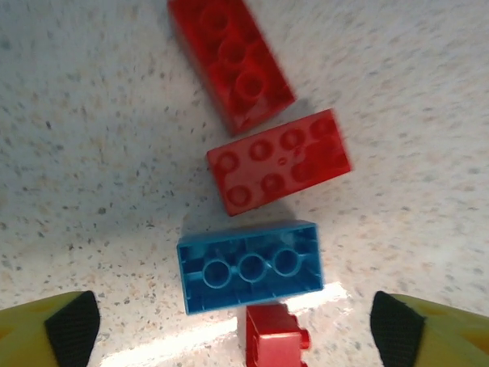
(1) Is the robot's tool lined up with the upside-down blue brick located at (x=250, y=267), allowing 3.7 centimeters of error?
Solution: Yes
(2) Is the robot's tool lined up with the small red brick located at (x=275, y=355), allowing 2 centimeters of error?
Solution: No
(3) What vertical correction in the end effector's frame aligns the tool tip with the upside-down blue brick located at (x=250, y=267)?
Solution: 2.3 centimeters down
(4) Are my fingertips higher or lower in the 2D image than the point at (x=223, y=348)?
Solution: Higher
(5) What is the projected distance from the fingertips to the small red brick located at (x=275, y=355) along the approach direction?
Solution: 2.0 centimeters
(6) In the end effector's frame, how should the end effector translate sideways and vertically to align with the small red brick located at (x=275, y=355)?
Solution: 1.7 centimeters right; 4.9 centimeters down
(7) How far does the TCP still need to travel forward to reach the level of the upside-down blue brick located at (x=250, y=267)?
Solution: 4.6 centimeters
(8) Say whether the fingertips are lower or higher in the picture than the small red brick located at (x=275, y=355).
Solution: Higher
